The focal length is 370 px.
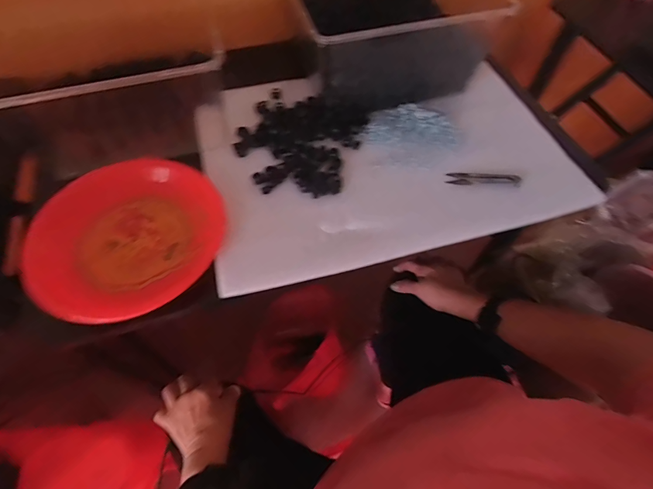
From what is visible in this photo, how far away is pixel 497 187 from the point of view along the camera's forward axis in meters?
0.52

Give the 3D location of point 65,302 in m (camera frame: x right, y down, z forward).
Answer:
(-0.292, 0.064, 0.417)

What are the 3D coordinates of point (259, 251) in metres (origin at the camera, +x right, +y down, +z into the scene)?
(-0.085, 0.008, 0.471)

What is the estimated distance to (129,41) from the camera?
64.7 cm

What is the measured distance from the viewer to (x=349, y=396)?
1087 millimetres

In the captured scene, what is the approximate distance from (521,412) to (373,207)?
0.923 ft

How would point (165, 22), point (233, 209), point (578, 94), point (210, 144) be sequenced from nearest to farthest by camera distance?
point (233, 209)
point (210, 144)
point (165, 22)
point (578, 94)

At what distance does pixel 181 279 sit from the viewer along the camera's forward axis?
0.45 m

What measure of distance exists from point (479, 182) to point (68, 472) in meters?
0.76

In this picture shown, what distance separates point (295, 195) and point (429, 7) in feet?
1.41

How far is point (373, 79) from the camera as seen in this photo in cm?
53.5

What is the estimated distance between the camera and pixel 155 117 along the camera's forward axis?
1.970ft

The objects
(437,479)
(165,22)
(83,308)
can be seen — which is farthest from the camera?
(165,22)

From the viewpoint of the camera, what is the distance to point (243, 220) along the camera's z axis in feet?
1.60

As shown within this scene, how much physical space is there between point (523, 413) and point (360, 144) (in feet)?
1.30

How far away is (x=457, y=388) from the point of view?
531 millimetres

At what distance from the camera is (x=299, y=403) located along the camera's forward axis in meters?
1.07

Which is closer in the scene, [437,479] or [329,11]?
[437,479]

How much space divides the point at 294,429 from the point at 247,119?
859mm

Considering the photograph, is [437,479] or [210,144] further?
[210,144]

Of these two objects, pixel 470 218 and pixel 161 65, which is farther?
pixel 161 65

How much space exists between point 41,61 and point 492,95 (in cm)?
74.2

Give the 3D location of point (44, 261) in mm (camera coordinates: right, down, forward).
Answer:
(-334, 20, 443)
